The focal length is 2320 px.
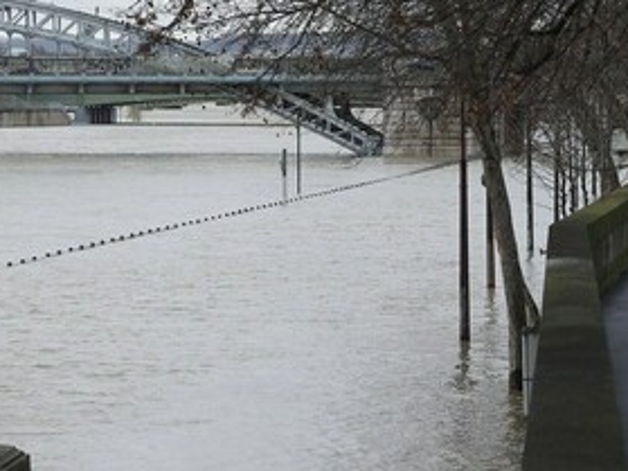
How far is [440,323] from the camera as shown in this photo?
1586 inches

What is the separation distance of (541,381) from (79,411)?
15.6m

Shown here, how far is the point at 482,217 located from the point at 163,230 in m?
9.38

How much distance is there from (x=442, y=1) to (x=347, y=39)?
32.4ft

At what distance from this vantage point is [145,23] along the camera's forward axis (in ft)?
47.3

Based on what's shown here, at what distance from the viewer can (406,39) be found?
21.1 metres

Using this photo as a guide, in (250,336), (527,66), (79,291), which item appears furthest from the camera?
(79,291)

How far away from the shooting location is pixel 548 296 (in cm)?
2079

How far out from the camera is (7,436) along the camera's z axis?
27076 mm

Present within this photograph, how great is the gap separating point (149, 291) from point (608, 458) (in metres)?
36.8

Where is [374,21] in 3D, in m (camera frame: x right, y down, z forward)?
(0.64, -2.26, 24.62)

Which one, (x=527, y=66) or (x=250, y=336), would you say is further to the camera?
(x=250, y=336)

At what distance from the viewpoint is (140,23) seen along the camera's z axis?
14.5 m

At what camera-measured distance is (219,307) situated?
4412cm

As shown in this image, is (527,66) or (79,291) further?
(79,291)

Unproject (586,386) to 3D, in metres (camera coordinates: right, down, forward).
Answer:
(1.62, 0.90, 13.80)

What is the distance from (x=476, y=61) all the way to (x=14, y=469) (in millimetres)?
7790

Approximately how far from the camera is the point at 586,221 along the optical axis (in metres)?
27.9

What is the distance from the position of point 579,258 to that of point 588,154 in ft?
100

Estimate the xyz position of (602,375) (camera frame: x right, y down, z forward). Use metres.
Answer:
(1.79, 0.86, 14.41)

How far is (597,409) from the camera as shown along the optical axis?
12767mm

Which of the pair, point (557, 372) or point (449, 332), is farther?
point (449, 332)

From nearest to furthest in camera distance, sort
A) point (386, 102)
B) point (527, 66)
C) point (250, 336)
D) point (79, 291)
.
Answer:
point (527, 66) → point (386, 102) → point (250, 336) → point (79, 291)
